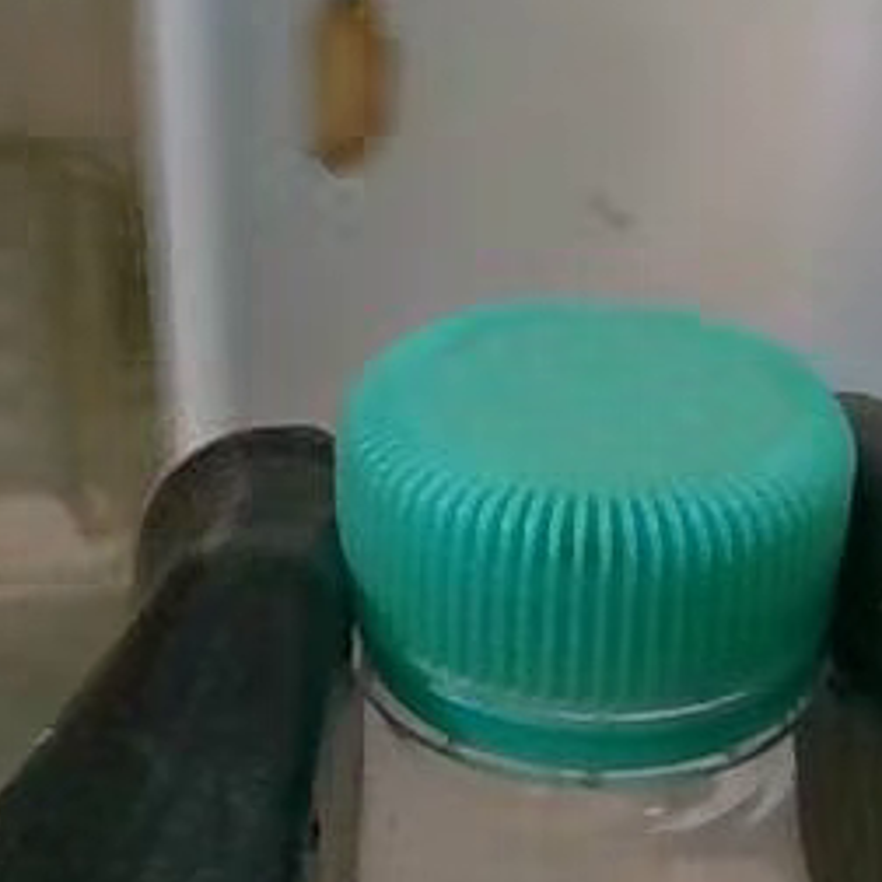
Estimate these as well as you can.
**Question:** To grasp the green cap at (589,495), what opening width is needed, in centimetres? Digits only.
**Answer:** 2.7

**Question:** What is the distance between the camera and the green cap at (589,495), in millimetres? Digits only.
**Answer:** 70

